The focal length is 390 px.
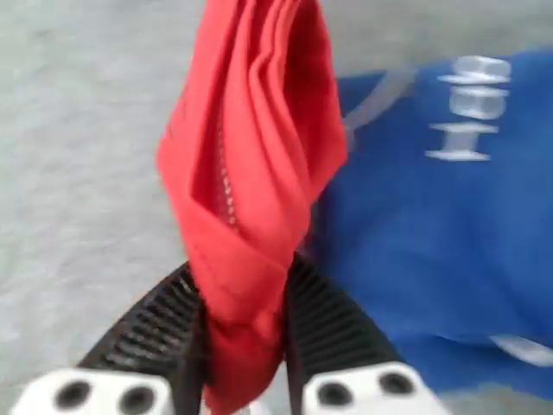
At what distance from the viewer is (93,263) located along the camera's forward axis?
27.4cm

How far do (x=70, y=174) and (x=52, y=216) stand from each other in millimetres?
33

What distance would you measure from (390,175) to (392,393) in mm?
130

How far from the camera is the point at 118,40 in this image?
0.264 meters

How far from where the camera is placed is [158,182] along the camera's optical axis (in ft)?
0.858

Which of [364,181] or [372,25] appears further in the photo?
[372,25]

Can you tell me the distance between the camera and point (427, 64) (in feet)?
0.746

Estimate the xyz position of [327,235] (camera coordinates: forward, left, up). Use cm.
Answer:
(19.9, -2.8, -1.6)

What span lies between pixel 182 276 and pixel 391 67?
0.183 metres

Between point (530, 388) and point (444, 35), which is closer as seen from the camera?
point (530, 388)

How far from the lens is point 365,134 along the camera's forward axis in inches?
7.65

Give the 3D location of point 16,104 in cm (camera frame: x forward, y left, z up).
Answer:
(28.2, 18.2, 7.1)

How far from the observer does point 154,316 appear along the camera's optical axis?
9.6 cm

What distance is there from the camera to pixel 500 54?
221mm

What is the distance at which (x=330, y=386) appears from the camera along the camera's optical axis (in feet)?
0.248

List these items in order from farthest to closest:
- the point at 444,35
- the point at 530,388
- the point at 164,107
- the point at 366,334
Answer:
the point at 164,107 → the point at 444,35 → the point at 530,388 → the point at 366,334

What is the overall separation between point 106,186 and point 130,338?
0.665 feet
